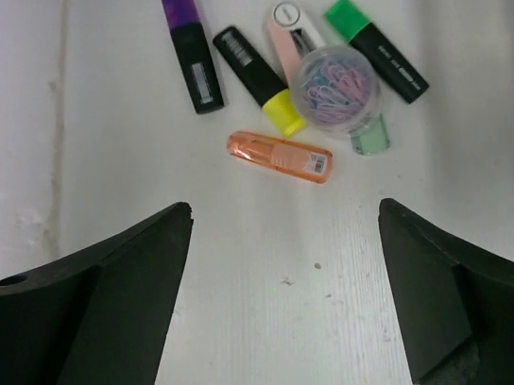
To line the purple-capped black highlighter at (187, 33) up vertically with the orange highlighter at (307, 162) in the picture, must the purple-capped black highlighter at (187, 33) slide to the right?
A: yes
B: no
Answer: A: yes
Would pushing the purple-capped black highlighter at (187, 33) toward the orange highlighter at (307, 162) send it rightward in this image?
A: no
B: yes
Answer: B: yes
